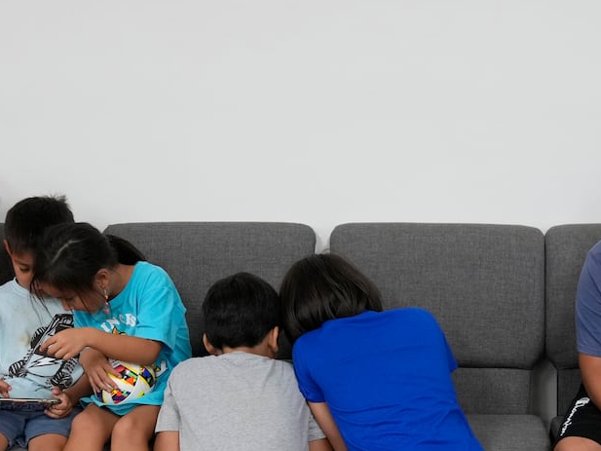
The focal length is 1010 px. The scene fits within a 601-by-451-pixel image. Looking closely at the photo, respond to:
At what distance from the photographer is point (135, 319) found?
2.40 m

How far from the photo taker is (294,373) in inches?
84.0

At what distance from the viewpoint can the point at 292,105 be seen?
112 inches

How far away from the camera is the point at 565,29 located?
277 cm

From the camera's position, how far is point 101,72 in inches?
114

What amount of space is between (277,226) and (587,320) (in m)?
0.89

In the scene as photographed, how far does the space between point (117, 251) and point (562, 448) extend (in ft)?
3.84

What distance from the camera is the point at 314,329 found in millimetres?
2109

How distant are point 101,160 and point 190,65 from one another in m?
0.36

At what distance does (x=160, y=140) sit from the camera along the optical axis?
2883 mm

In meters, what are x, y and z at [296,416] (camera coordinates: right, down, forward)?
(-0.01, 0.40, 2.08)

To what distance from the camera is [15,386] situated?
241 centimetres

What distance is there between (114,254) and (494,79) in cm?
114

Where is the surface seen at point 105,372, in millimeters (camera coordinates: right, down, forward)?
(-443, 340, 2356)

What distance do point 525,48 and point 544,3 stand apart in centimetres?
13

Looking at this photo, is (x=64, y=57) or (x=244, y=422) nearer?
(x=244, y=422)

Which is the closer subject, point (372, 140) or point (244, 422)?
point (244, 422)

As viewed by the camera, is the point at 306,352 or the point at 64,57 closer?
the point at 306,352

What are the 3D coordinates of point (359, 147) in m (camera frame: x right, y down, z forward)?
(0.17, -0.21, 2.84)

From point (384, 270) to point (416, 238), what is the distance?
121 millimetres

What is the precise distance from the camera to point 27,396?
2.38 meters
